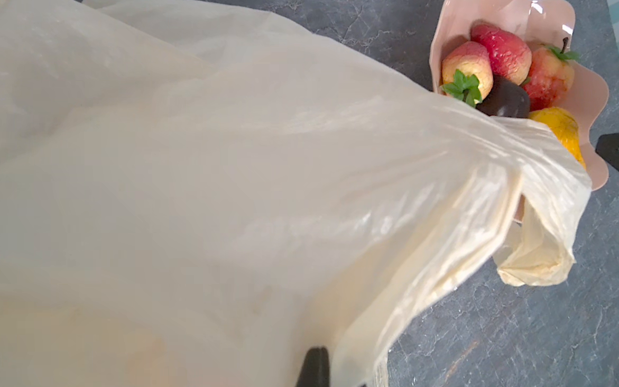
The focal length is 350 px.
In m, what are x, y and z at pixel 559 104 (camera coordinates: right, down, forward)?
(0.280, -0.093, 0.379)

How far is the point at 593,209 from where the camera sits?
472 millimetres

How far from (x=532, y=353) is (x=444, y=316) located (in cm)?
13.6

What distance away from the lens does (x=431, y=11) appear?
383mm

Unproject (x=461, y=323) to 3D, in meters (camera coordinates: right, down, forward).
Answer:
(0.157, 0.124, 0.365)

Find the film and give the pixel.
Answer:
[142, 191]

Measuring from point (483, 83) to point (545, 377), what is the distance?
0.32m

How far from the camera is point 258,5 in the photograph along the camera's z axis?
30.5 centimetres

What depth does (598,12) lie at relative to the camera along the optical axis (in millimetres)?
519

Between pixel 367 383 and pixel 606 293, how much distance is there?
0.55 m

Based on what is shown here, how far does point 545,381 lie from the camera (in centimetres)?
40.6

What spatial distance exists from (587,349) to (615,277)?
0.11 metres

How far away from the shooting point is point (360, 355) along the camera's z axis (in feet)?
0.29

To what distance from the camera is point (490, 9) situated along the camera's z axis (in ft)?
1.19

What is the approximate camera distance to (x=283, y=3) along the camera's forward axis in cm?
31.4
